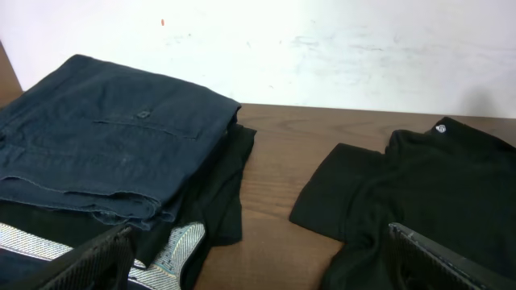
In the picture, does the path from the dark fabric @ x=436, y=186 to the dark-blue garment @ x=114, y=129 go down or up? Format: JSON

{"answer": "up"}

Which horizontal direction must the dark-blue garment @ x=114, y=129 itself travel to be centred in the picture? Format: JSON

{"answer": "right"}

Look at the dark fabric @ x=436, y=186: is the dark-blue garment @ x=114, y=129 to its left or its right in the photo? Format: JSON

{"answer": "left"}

